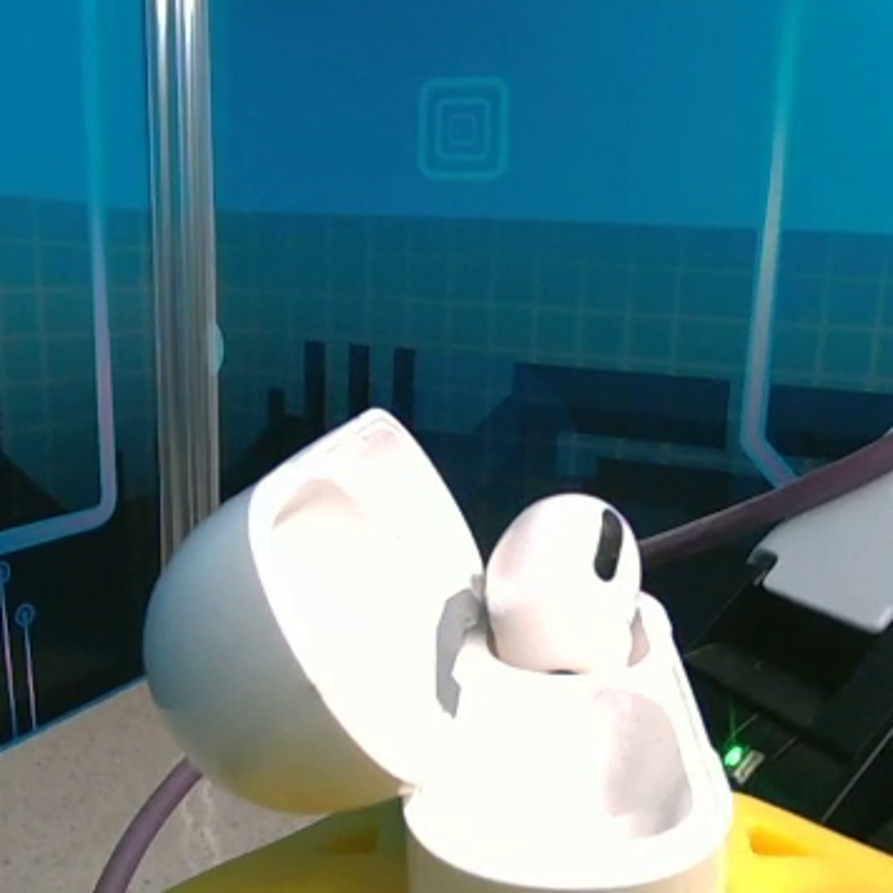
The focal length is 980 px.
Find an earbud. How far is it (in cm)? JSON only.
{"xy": [565, 565], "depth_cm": 8.4}
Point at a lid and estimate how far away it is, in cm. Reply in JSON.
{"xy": [304, 683], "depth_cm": 5.8}
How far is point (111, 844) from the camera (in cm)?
61.2
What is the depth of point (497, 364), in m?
0.789
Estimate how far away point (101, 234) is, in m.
0.785
